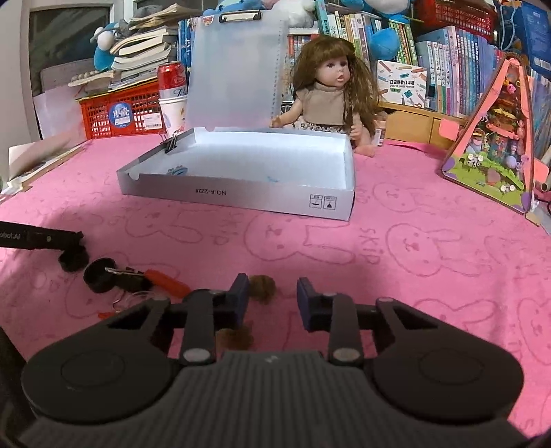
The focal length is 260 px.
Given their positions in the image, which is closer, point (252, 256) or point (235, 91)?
point (252, 256)

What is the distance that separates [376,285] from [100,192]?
14.80 inches

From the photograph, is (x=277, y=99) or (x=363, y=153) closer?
(x=363, y=153)

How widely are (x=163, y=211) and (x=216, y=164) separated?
5.27 inches

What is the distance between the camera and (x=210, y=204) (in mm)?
281

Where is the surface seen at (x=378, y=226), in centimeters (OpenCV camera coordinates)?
(10.9, 0.7, 25.1)

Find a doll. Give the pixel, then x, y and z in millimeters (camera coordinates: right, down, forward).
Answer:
(327,93), at (103, -239, 436)

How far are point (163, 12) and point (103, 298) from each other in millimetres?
630

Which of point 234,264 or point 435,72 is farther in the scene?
point 435,72

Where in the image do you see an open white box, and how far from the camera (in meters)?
(241, 165), 0.371 meters

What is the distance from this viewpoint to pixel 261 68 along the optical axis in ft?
1.547

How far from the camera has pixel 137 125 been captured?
608mm

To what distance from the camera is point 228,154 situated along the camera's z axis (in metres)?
0.413

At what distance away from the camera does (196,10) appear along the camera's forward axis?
1.544ft

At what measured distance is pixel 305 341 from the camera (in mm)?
148

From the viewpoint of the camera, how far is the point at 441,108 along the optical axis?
449mm

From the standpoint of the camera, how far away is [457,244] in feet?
0.727

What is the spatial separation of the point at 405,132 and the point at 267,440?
59.2 centimetres

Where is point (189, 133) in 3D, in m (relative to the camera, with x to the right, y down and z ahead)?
(-0.162, -0.167, 0.460)
